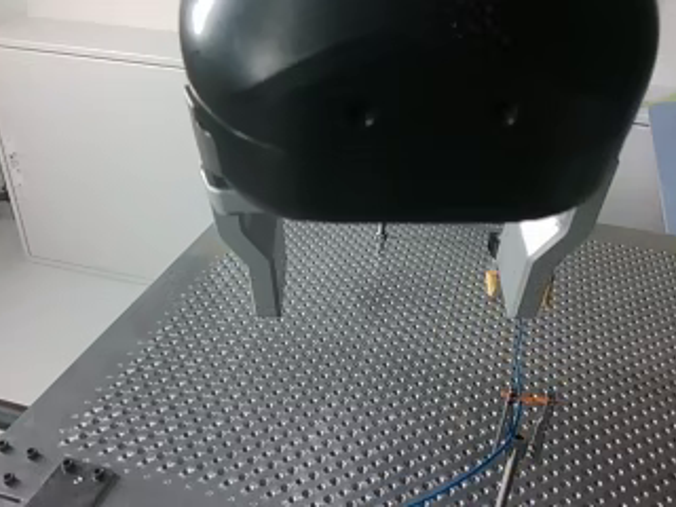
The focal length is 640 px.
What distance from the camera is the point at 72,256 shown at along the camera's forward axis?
206.3 cm

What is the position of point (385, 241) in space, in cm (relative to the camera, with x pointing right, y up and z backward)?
(7.0, 1.7, -94.9)

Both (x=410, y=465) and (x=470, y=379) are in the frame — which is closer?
(x=410, y=465)

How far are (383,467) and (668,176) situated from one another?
0.874 metres

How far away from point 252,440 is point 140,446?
103 mm

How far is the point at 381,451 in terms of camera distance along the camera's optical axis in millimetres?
602

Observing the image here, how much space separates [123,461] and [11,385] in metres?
1.262

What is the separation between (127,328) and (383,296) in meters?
0.314

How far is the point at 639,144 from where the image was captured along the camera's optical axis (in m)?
1.382

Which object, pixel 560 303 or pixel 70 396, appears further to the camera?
pixel 560 303

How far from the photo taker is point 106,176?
185.9cm

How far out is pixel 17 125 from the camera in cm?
184.6

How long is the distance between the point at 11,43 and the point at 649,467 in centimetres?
176.7

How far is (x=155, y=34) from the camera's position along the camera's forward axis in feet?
5.930

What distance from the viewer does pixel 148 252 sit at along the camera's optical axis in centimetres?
196.9

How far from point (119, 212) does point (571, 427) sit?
5.186 feet

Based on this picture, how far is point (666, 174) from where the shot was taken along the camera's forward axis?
1.175 metres

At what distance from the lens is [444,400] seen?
0.664m

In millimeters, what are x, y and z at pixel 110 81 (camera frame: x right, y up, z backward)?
(-586, 444, -1688)

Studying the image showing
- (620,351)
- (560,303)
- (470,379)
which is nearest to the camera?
(470,379)

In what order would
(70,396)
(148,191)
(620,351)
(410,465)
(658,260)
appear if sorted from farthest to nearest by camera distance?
(148,191) → (658,260) → (620,351) → (70,396) → (410,465)

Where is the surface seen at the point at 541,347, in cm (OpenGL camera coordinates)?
(23.9, -11.0, -74.8)

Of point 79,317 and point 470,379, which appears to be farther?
point 79,317
